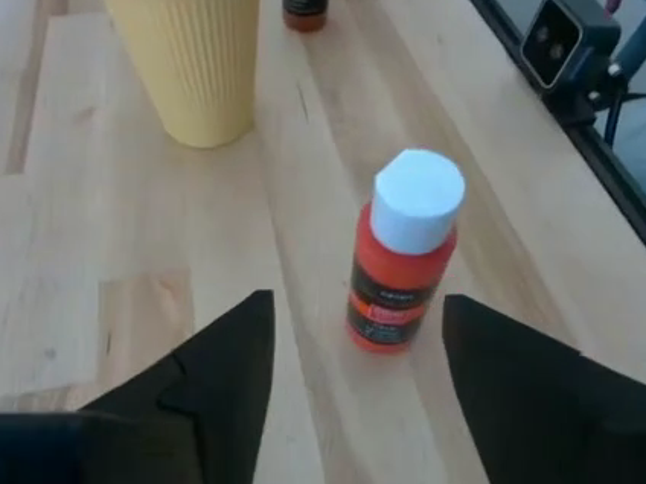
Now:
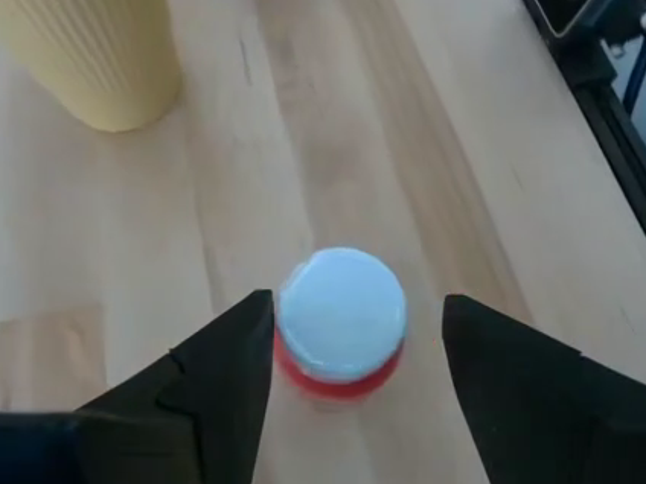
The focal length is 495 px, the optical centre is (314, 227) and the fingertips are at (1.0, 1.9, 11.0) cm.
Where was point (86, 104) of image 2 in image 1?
[181, 123]
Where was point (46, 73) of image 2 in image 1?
[165, 91]
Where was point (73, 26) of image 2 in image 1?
[200, 50]
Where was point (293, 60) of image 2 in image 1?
[340, 103]
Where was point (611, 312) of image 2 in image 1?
[615, 290]
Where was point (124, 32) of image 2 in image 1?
[229, 61]
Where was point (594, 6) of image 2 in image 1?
[573, 63]
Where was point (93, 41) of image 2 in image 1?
[209, 64]
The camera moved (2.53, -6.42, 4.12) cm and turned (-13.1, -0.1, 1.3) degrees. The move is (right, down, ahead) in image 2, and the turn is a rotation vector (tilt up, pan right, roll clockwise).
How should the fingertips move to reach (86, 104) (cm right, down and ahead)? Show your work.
Same point in image 1: (181, 123)
Lens distortion: small
Corrected for the turn = (181, 123) rotated by (13.1, 0.1, -1.3) degrees = (168, 0)
Parallax in y = 0 - 104 = -104 px
Pixels from centre = 0 - 227 = -227 px
Depth = (focal length × move down - pixels from centre × move ahead) / parallax = (495 × (-6.42) - (-227) × 4.12) / (-104) = (-3177.9 - (-935.24)) / (-104) = -2242.66 / (-104) = 21.6 cm
Right of the camera = (x - centre x) × depth / focal length = (86 - 314) × 21.6 / 495 = -9.9 cm
Down from the camera = (y - centre y) × depth / focal length = (104 - 227) × 21.6 / 495 = -5.4 cm
From the fingertips = (right, down, depth) - fingertips = (-9.9, -5.4, 21.6) - (1.0, 1.9, 11.0) = (-10.9, -7.3, 10.6) cm
Between the fingers? no
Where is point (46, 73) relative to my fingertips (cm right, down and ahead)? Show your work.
Same point in image 1: (165, 91)
Lens distortion: small
Corrected for the turn = (165, 91) rotated by (13.1, 0.1, -1.3) degrees = (147, -37)
Parallax in y = -37 - 73 = -110 px
Pixels from centre = -37 - 227 = -264 px
Depth = (focal length × move down - pixels from centre × move ahead) / parallax = (495 × (-6.42) - (-264) × 4.12) / (-110) = (-3177.9 - (-1087.68)) / (-110) = -2090.22 / (-110) = 19.0 cm
Right of the camera = (x - centre x) × depth / focal length = (46 - 314) × 19.0 / 495 = -10.3 cm
Down from the camera = (y - centre y) × depth / focal length = (73 - 227) × 19.0 / 495 = -5.9 cm
From the fingertips = (right, down, depth) - fingertips = (-10.3, -5.9, 19.0) - (1.0, 1.9, 11.0) = (-11.3, -7.8, 8.0) cm
Between the fingers? no
